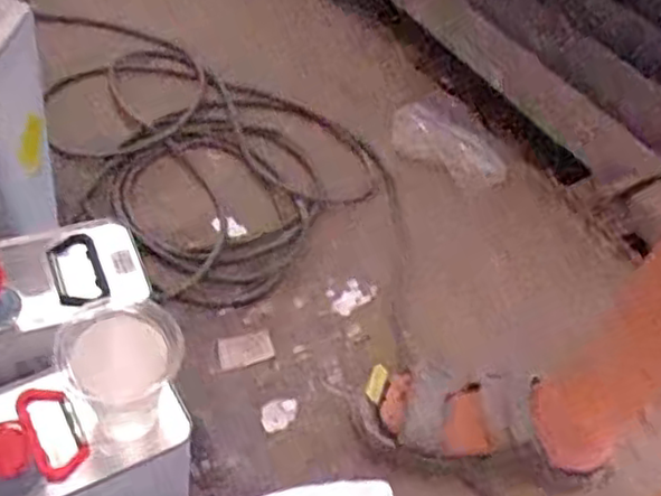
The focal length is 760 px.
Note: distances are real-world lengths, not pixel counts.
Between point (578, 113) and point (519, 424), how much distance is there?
62.4 centimetres

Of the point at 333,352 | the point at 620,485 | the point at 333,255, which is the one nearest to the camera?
the point at 620,485

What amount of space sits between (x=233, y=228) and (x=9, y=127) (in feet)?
1.295

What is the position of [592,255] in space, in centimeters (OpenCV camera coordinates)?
(33.2, 1.2, 103.2)

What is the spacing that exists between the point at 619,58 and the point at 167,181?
676 mm

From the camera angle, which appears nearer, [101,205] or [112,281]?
[112,281]

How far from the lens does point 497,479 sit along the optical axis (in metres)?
0.756

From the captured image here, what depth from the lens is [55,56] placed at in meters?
1.125

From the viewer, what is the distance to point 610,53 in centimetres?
117.1

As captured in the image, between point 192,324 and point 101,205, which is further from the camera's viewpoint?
point 101,205

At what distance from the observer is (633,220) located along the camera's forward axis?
1052 mm

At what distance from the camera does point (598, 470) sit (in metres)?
0.766

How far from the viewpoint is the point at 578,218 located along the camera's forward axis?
105.9 cm

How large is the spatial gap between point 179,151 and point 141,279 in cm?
38.7

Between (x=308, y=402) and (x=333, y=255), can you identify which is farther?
(x=333, y=255)

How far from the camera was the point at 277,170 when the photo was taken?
3.353ft

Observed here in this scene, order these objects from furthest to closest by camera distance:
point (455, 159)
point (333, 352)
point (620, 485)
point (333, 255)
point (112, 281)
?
point (455, 159)
point (333, 255)
point (333, 352)
point (620, 485)
point (112, 281)

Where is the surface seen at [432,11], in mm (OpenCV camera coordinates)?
(168, -401, 1362)

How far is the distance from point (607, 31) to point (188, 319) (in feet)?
2.425

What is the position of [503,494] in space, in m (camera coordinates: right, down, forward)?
(0.168, 0.242, 0.761)

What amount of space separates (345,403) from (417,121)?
468 mm

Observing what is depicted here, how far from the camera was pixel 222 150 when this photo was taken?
105.0 centimetres

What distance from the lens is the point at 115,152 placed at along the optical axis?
998 mm
